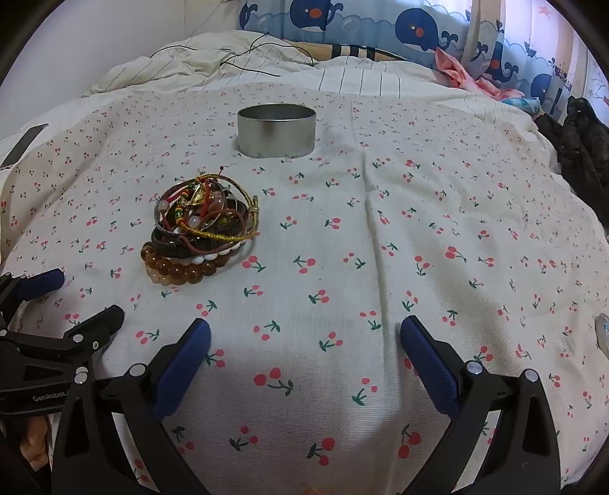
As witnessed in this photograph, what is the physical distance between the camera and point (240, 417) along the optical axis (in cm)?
8.7

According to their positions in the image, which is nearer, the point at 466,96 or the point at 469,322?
the point at 469,322

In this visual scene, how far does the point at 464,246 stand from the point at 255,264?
0.536 ft

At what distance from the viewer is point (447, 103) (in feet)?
1.56

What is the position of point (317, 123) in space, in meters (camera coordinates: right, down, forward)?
(0.020, -0.215, 0.338)

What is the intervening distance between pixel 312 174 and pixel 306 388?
0.18 meters

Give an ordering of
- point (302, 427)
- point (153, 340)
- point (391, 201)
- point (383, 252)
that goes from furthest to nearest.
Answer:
point (391, 201), point (383, 252), point (153, 340), point (302, 427)

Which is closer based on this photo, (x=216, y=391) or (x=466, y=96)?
(x=216, y=391)

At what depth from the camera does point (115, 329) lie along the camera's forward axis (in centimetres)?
10.4

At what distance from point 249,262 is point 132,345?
0.10 metres

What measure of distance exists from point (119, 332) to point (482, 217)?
0.33 meters

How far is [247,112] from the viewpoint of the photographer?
262mm

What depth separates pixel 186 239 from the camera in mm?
137

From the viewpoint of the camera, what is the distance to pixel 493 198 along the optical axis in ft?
0.70

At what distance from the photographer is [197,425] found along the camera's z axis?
8.1 cm

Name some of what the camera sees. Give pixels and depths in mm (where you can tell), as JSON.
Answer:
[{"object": "whale-print curtain", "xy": [381, 26]}, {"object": "rumpled striped duvet", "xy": [228, 65], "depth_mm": 587}]

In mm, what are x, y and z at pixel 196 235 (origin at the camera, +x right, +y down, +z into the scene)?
(-70, -13, 139)

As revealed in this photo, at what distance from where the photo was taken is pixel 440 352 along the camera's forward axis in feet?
0.24
